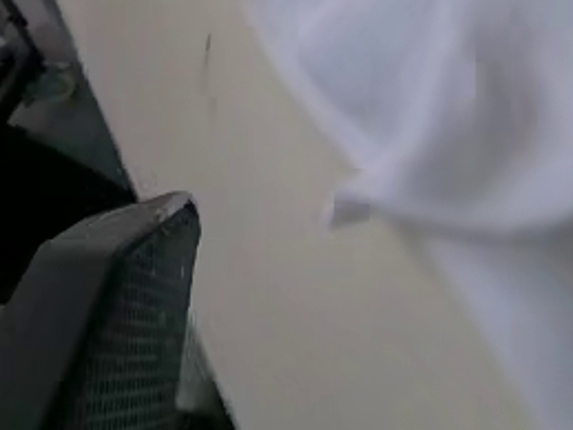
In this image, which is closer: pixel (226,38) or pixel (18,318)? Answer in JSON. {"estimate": "pixel (18,318)"}
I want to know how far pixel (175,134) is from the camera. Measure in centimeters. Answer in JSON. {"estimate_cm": 25.0}
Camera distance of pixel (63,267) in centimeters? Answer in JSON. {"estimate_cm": 7.8}
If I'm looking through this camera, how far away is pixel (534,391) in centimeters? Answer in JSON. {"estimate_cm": 14.0}
